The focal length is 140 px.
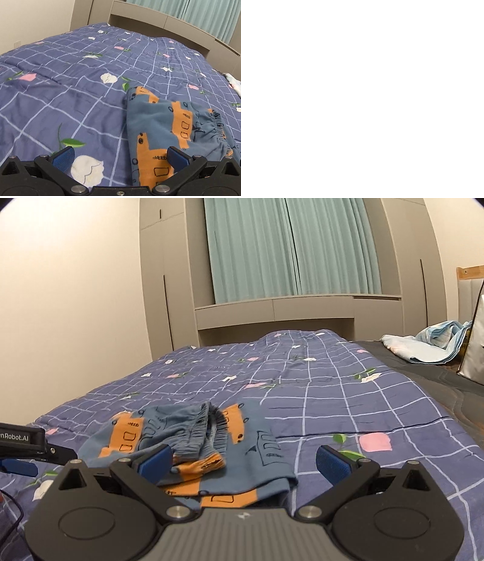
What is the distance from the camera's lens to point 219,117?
9.25 inches

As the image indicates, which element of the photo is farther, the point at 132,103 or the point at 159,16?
the point at 159,16

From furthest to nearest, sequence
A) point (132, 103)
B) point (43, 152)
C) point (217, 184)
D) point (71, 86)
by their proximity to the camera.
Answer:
point (71, 86) > point (132, 103) > point (43, 152) > point (217, 184)

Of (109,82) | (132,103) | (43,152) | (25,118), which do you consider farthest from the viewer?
(109,82)

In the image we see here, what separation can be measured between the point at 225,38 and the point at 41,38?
2.67 m

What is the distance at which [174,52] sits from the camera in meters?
0.88

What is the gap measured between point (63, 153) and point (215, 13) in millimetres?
2596

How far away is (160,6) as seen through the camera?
183.9 centimetres

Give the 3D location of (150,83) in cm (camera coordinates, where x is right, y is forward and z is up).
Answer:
(8.3, 39.8, 4.1)

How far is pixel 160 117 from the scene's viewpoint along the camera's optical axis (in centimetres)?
20.5

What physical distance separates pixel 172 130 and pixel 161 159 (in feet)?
0.17

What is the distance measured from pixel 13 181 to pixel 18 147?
0.13m

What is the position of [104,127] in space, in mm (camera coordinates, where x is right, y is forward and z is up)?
(-25, 222, -47)

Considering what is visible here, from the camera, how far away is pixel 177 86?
1.389 ft

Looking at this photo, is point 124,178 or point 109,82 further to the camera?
point 109,82

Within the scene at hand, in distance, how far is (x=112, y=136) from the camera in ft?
0.69

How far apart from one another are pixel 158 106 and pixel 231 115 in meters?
0.36

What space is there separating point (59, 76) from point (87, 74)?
0.07m

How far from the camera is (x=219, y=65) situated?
163.1cm

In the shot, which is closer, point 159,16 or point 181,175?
point 181,175

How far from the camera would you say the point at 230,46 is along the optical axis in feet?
5.70

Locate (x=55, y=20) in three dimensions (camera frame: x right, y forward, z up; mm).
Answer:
(-796, 1473, 989)

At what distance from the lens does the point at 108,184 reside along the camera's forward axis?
14.4 centimetres
